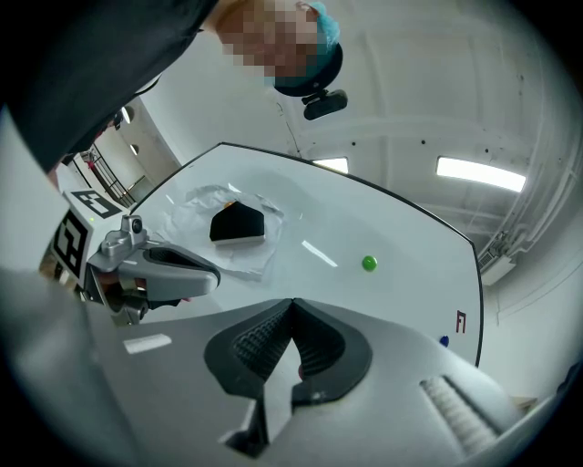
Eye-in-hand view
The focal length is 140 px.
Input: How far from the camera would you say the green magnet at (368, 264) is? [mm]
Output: about 252 mm
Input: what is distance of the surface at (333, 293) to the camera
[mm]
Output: about 228 mm
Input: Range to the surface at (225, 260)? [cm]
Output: about 25.0 cm
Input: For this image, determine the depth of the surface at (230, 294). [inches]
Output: about 8.6 in
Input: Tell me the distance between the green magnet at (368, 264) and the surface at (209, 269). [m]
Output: about 0.271 m
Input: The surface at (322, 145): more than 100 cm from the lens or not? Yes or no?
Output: yes
